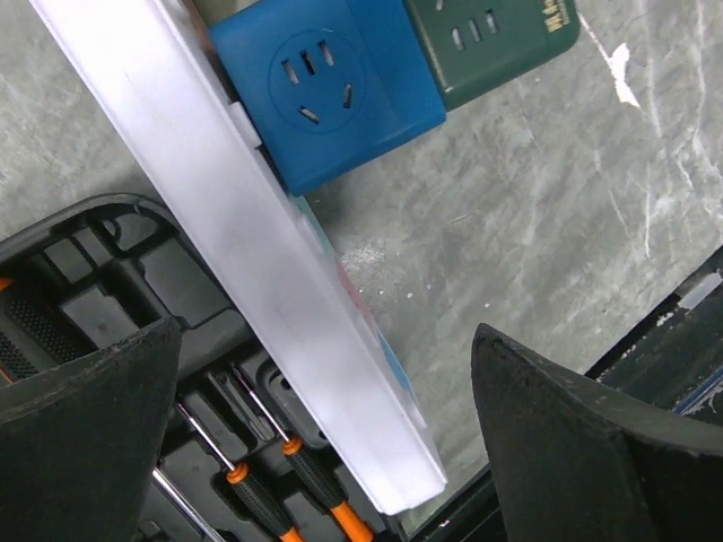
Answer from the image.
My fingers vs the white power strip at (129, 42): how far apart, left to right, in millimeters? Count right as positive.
-52
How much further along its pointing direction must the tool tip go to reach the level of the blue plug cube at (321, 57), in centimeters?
6.8
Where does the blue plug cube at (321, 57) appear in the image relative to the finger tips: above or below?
above
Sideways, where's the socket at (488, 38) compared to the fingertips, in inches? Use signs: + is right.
2.1
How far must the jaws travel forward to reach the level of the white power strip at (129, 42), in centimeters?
4.8
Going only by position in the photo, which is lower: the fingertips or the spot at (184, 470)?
the spot at (184, 470)
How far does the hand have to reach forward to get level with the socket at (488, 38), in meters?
0.086
